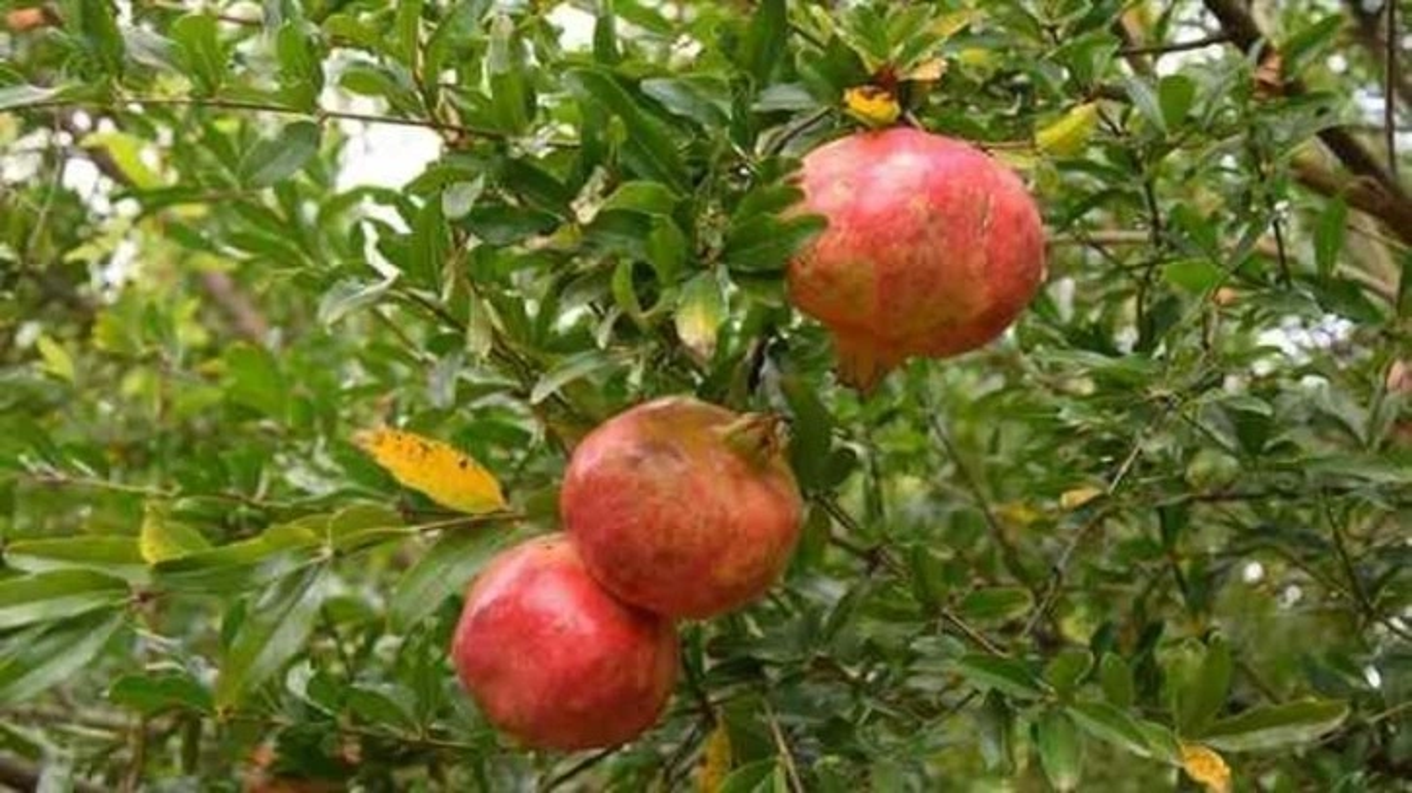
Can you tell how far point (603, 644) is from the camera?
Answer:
approximately 0.909 m
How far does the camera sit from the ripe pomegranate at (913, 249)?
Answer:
approximately 0.861 m
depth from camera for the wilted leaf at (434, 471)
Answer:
approximately 0.957 m
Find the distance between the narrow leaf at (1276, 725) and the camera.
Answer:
approximately 0.971 m
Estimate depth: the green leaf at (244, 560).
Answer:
approximately 0.914 m
